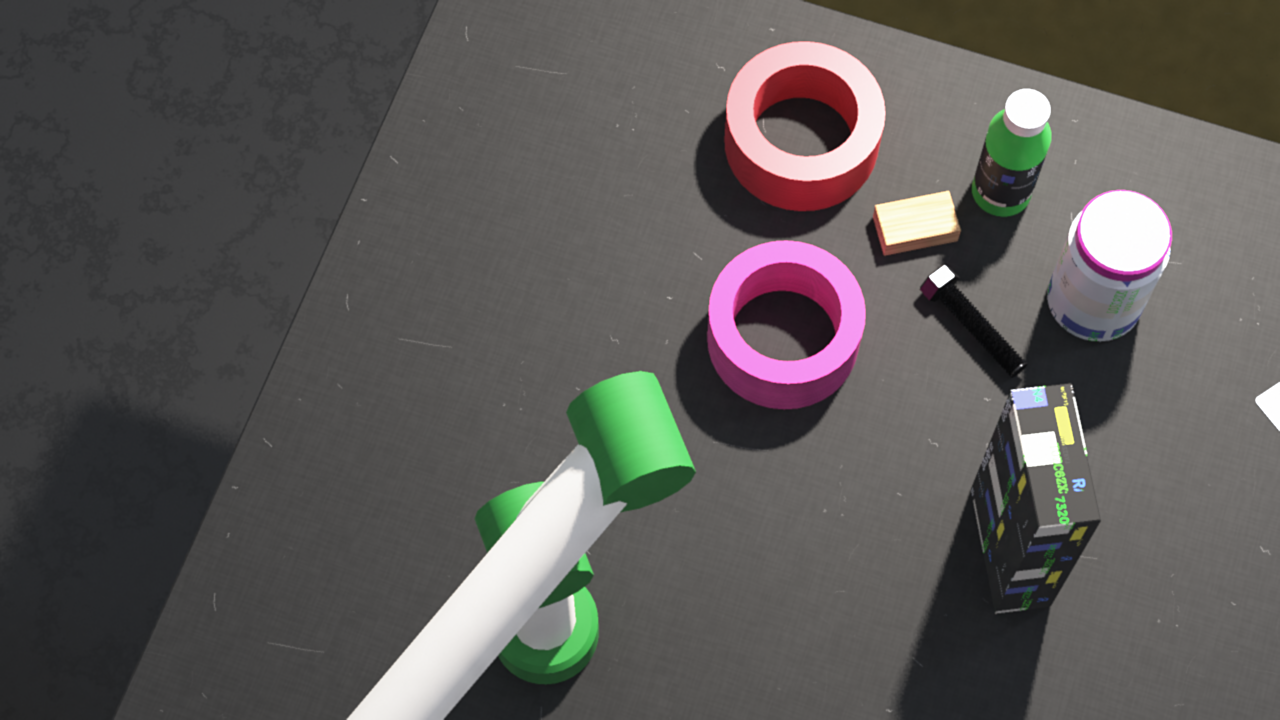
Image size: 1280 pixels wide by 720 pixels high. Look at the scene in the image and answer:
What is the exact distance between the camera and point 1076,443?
1.369 metres

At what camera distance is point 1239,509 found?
5.066 feet

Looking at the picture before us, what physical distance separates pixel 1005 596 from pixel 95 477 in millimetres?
1180

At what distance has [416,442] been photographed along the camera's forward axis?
1563 mm

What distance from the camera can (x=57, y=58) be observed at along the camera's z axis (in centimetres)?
253.2

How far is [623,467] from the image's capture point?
1.206 m

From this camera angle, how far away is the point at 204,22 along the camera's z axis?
8.367ft

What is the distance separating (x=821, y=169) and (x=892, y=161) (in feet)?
0.266

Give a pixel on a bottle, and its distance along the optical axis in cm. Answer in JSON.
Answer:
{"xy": [1013, 154], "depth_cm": 155.1}

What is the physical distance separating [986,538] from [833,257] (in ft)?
0.731

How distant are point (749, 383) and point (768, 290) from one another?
3.53 inches

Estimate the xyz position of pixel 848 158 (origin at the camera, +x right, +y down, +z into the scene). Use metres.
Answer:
(0.149, -0.144, 1.596)

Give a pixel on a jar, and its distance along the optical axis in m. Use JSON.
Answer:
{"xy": [1109, 265], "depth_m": 1.491}

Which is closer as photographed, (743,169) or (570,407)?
(570,407)

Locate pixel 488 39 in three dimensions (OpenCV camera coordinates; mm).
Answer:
(-115, -242, 1690)

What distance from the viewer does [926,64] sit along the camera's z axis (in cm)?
168.2

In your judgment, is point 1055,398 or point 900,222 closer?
point 1055,398

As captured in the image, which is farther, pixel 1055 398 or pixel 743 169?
pixel 743 169

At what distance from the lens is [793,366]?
1.534 metres
